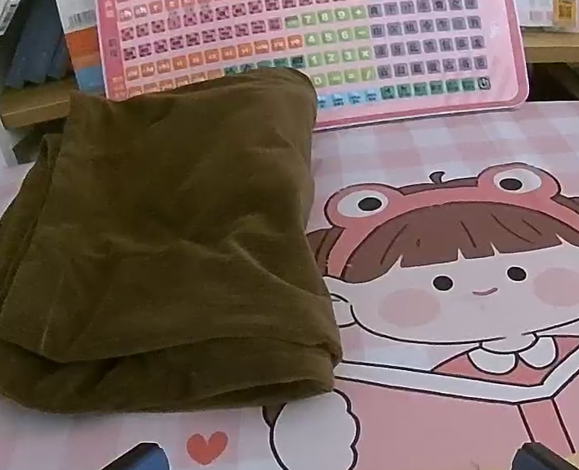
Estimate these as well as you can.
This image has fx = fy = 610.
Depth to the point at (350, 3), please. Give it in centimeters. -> 42.2 cm
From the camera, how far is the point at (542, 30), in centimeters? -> 46.3 cm
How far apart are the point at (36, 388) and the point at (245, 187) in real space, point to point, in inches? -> 4.9 in
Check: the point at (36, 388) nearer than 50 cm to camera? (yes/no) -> yes
